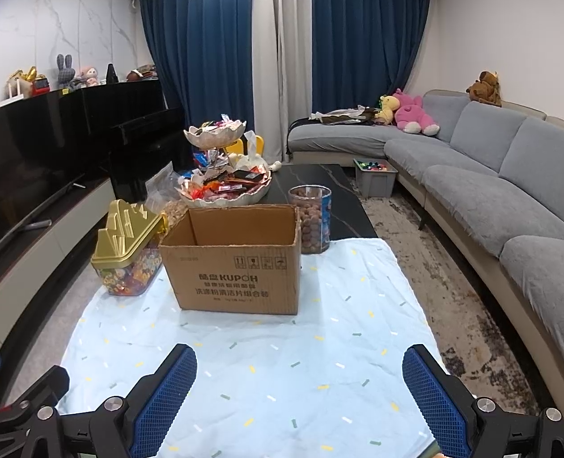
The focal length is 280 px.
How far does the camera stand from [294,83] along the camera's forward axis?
100.29 inches

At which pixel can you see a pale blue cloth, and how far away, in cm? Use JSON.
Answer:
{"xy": [251, 384], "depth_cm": 35.8}

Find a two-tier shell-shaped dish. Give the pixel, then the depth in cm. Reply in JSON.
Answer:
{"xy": [224, 183], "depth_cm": 75.2}

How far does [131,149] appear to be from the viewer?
1843 mm

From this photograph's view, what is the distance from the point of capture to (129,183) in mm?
1963

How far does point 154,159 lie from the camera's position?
2068 mm

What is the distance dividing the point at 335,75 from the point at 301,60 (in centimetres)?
37.4

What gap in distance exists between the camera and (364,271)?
57.0 cm

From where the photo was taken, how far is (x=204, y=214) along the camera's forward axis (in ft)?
1.826

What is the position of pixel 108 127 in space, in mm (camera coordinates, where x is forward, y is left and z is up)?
(1650, 1282, 796)

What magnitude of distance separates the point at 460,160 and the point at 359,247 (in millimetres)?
1339

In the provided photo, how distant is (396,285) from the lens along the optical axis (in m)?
0.524

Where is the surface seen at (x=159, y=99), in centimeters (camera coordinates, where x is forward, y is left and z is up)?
(256.6, 133.4, 144.3)

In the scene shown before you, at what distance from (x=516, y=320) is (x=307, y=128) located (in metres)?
1.944

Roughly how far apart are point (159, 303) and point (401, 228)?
54.79 inches

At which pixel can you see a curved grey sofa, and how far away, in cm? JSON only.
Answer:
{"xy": [519, 192], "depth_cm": 102.5}

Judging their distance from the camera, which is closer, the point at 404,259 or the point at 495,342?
the point at 495,342

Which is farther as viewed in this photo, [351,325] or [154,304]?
[154,304]

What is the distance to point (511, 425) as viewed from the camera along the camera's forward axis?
4.4 centimetres

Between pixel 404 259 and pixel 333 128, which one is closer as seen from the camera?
pixel 404 259
